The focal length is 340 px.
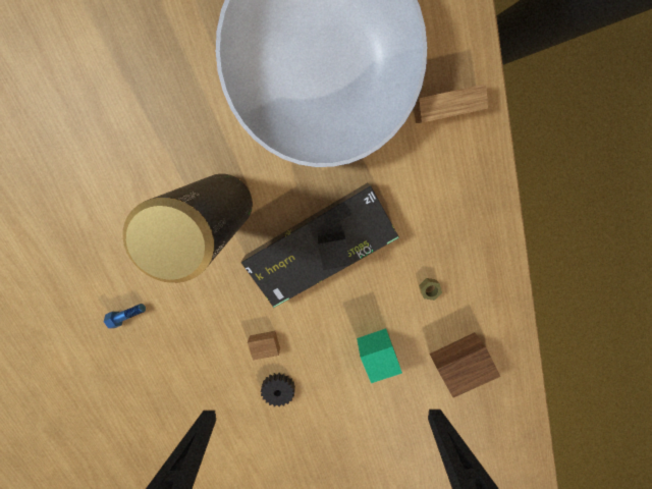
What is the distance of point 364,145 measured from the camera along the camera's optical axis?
28.6 centimetres

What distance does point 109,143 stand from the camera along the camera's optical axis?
309mm

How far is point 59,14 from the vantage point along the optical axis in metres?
0.28

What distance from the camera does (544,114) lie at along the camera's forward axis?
1102 millimetres

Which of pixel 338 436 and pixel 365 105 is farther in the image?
pixel 338 436

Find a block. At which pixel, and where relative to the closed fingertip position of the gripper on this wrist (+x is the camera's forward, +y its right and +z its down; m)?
(264, 345), offset (0.237, -0.063, 0.045)

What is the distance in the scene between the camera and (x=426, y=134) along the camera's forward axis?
12.30 inches

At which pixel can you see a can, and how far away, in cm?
(185, 227), 19.7 cm

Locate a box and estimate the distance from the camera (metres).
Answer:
[299,249], 0.320 metres

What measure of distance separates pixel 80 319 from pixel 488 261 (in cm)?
42.9

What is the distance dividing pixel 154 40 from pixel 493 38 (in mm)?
284

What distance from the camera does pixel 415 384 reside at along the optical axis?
0.40 meters

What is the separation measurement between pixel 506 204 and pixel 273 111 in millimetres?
236

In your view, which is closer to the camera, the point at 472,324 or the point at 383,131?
the point at 383,131

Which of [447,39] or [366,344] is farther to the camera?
[366,344]

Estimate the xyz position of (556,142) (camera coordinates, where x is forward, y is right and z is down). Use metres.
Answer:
(1.129, 0.758, -0.336)

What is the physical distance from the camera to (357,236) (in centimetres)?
31.7

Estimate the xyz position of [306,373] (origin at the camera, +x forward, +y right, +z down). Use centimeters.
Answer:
(38.9, -2.2, 14.6)

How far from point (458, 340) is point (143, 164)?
0.37 meters

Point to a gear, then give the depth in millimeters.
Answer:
[277, 389], 381 millimeters

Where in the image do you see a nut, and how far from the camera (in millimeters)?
(433,293), 355 millimeters

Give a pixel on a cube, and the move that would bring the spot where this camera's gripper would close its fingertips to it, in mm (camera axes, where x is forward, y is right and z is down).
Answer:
[378,356], offset (220, 54, 50)

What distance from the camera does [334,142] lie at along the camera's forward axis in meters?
0.30
